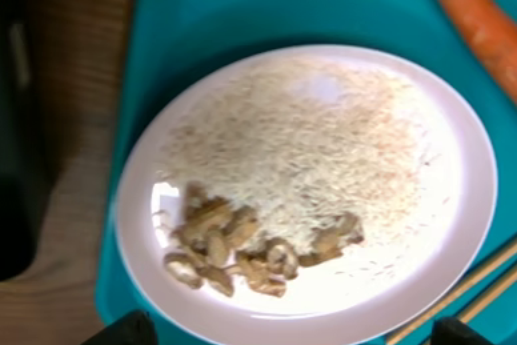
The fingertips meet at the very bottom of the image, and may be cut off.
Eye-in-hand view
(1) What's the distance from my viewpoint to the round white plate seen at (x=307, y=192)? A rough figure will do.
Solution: About 21cm.
